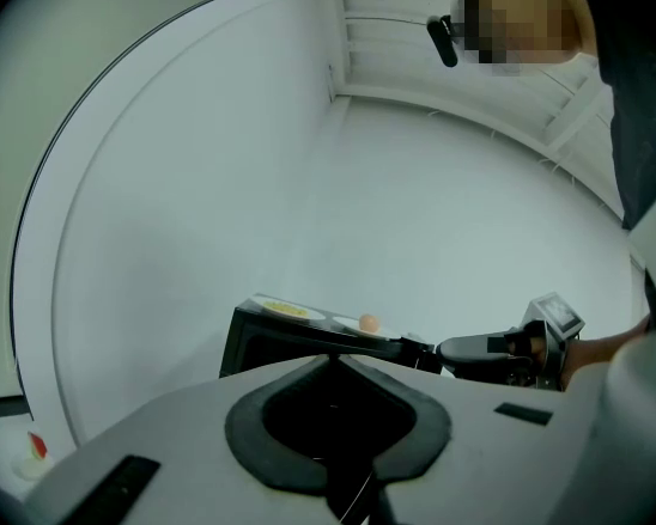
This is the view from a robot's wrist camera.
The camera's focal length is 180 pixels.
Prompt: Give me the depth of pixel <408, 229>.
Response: It's 1.02 m away.

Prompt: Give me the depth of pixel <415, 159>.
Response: It's 1.11 m away.

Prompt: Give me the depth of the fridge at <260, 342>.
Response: It's 0.27 m away.

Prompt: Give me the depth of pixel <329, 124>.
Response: It's 1.23 m away.

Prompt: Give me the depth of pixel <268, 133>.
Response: It's 0.73 m away.

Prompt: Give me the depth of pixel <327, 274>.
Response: It's 1.03 m away.

